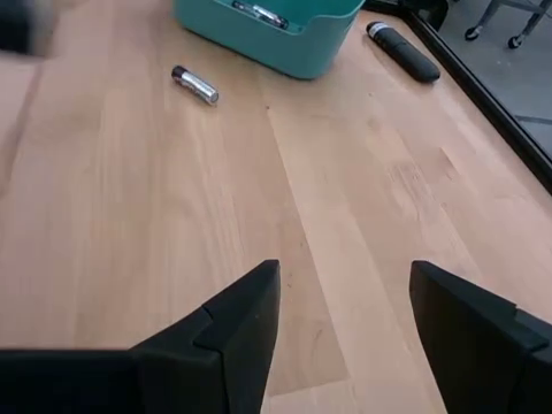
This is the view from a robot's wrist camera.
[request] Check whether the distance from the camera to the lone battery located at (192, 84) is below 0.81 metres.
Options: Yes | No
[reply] Yes
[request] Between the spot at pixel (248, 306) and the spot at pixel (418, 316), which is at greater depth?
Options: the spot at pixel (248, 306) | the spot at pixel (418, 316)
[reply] the spot at pixel (418, 316)
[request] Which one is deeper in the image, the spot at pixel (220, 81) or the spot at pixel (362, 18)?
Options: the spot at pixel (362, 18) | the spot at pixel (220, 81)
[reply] the spot at pixel (362, 18)
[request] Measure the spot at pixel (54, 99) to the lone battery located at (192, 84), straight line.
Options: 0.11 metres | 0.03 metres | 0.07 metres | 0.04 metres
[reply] 0.11 metres
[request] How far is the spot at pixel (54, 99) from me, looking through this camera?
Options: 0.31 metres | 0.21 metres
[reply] 0.31 metres
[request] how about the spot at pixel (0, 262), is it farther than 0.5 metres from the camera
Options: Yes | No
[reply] No
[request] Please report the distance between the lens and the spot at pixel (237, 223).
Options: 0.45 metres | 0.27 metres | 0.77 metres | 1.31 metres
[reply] 0.27 metres
